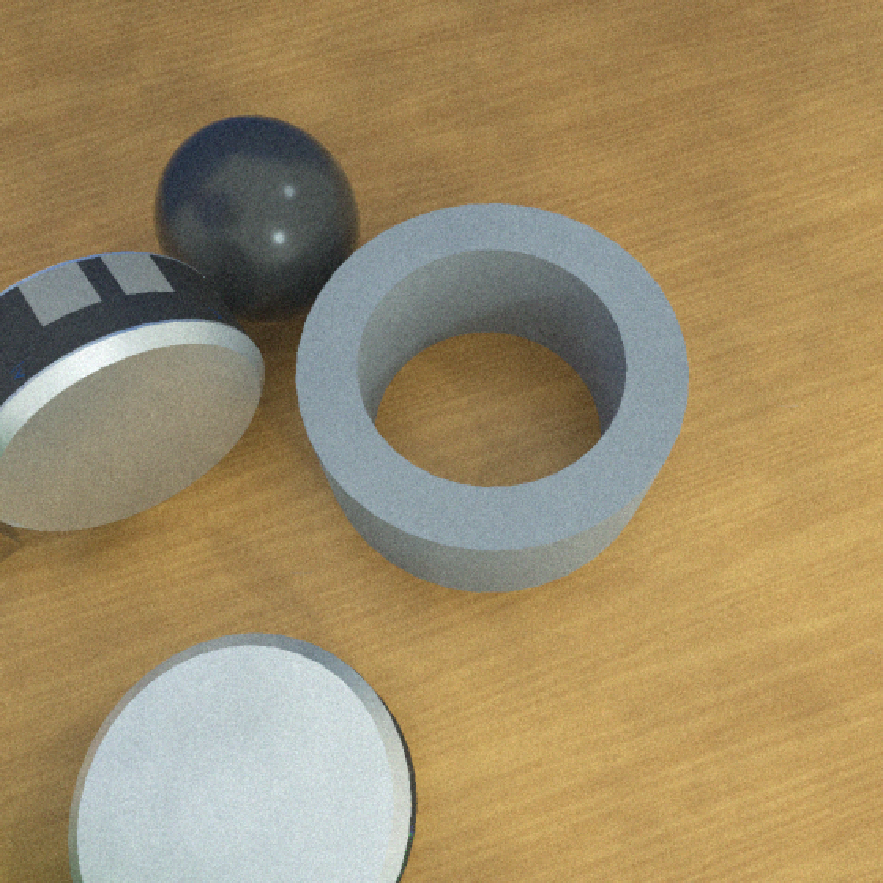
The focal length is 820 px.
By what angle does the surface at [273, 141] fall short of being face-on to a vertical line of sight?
23 deg

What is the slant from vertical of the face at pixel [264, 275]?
25 deg

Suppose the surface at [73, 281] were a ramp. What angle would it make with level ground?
14 deg

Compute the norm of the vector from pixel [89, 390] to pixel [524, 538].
4.5 inches

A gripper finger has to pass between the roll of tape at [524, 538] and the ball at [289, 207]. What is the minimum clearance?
0.3 inches

